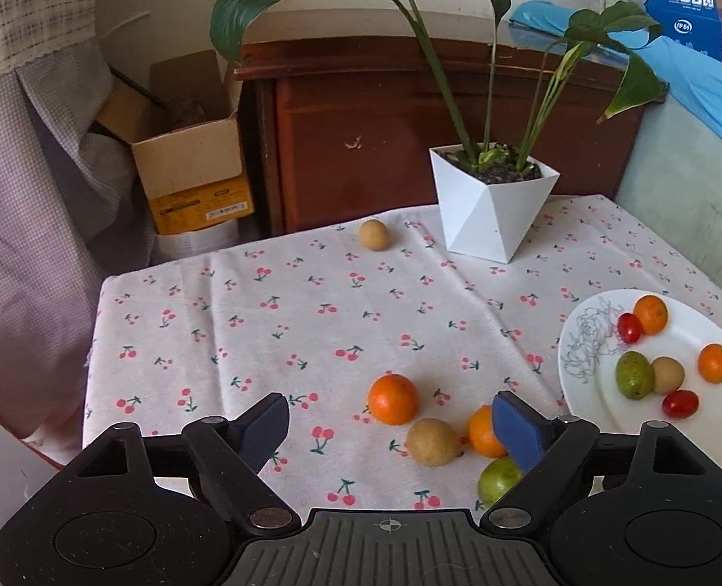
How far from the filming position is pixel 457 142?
1.189 feet

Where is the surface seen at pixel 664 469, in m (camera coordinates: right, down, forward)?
(0.068, 0.040, 0.067)

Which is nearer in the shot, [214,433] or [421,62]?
[214,433]

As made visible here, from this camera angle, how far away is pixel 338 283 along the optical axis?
32.1 centimetres

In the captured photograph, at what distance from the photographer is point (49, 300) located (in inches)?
13.76

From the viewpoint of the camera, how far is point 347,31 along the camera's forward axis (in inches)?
11.02

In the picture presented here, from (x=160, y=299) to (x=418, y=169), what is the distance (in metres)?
0.26

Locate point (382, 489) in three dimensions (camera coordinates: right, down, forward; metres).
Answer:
(0.010, 0.104, 0.197)

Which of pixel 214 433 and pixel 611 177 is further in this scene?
pixel 611 177

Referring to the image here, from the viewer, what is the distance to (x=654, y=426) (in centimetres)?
8.1

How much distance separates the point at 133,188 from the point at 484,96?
404mm

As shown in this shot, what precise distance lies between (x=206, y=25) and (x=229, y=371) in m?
0.60

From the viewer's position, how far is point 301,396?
242 mm

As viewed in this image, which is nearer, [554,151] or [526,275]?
[526,275]

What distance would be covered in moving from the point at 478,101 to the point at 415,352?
234 mm

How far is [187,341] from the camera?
26.8 centimetres

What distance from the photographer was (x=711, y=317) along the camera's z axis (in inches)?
11.33

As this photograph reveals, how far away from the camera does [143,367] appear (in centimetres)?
24.8

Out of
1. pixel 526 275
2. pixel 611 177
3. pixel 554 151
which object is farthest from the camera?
pixel 611 177

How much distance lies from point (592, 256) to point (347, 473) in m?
0.32

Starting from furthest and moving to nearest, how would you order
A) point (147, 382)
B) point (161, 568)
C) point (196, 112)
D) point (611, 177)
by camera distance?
point (196, 112) > point (611, 177) > point (147, 382) > point (161, 568)

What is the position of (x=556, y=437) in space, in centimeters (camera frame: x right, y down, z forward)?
(5.1, 3.8, 9.3)

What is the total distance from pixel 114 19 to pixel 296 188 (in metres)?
0.52
